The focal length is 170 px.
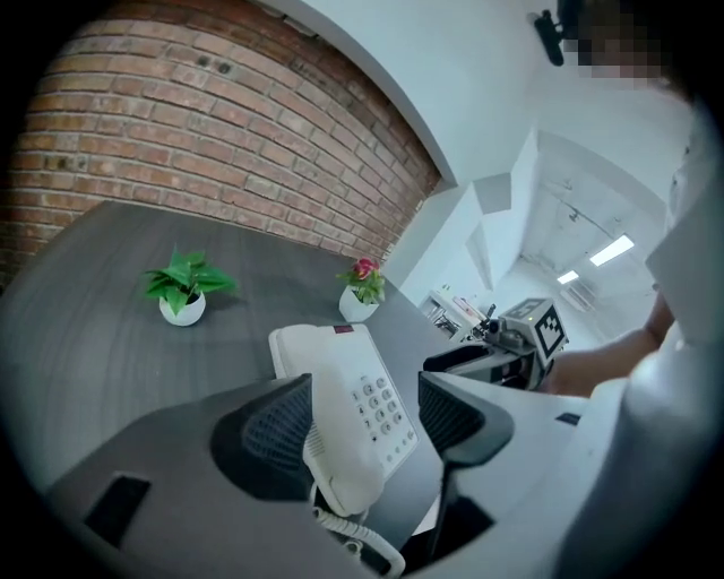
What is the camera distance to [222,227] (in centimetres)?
42.1

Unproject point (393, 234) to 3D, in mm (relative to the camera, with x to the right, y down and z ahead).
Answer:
(182, -331, 963)

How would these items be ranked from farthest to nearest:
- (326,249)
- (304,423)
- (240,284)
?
(326,249), (240,284), (304,423)

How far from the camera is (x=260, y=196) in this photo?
481 mm

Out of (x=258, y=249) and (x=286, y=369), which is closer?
(x=286, y=369)

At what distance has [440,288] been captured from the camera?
6.156ft

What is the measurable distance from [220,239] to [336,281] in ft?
1.200

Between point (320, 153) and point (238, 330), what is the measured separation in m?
0.610

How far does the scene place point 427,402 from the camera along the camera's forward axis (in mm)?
76

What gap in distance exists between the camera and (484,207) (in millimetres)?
938

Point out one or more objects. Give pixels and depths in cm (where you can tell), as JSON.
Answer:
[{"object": "keys", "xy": [380, 414], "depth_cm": 19.0}, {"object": "coiled cord", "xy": [355, 543]}]

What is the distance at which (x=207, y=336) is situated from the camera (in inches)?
7.21

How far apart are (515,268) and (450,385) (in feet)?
21.000

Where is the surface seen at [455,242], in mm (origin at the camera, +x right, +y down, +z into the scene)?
(625, -326, 1041)

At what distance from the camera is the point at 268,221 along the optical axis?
0.549 m

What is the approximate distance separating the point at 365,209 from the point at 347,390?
75.9cm

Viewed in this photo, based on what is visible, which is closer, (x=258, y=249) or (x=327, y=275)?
(x=258, y=249)

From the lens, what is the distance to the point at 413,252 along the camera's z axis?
3.136 feet
